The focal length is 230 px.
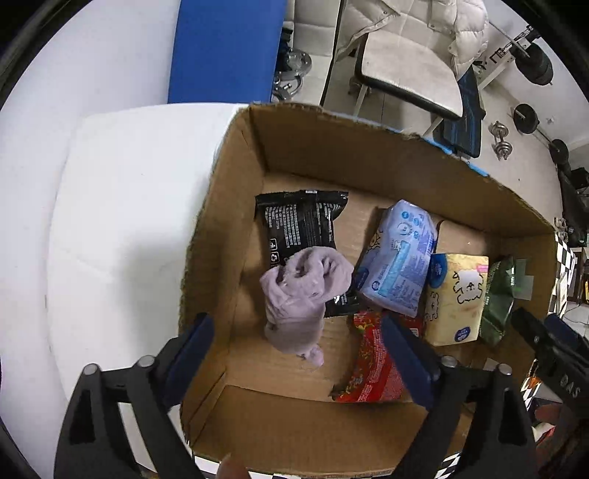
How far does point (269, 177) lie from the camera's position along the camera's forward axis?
0.698 feet

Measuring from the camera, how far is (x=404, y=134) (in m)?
0.110

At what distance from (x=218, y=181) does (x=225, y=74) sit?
0.537 metres

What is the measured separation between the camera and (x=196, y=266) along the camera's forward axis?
118mm

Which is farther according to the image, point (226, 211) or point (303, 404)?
point (303, 404)

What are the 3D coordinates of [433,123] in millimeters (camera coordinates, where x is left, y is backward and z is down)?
(-581, -712, -530)

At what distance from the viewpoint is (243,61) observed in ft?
1.364

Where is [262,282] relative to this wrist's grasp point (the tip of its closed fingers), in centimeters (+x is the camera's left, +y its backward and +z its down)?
(2.4, -2.8, -1.2)

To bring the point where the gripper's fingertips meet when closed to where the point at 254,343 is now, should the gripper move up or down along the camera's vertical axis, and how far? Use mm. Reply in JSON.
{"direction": "down", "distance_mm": 61}

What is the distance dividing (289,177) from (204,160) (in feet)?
0.338

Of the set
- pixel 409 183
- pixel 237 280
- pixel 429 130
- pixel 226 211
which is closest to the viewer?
pixel 226 211

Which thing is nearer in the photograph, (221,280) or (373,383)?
(221,280)

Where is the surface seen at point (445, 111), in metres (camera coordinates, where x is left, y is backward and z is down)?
(-0.530, -0.556, -0.490)

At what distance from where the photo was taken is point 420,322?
0.685 ft

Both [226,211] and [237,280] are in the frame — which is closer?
[226,211]

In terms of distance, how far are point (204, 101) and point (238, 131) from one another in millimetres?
507

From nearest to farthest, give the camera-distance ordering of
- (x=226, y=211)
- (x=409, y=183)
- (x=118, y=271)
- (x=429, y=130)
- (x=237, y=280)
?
(x=226, y=211) < (x=409, y=183) < (x=237, y=280) < (x=118, y=271) < (x=429, y=130)

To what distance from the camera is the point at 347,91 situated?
3.090 feet

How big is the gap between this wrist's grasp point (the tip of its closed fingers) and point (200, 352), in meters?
0.061

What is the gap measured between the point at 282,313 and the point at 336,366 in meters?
0.109

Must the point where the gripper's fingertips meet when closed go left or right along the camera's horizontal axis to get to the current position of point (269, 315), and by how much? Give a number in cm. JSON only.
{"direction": "left", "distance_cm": 2.1}

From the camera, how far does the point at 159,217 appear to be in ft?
0.743

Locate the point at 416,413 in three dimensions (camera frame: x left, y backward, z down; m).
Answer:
(-0.144, -0.188, 0.195)

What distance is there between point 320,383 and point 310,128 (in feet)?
0.785

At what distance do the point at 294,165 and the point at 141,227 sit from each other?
7.65 inches

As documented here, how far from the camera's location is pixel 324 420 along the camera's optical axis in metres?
0.179

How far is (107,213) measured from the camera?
8.84 inches
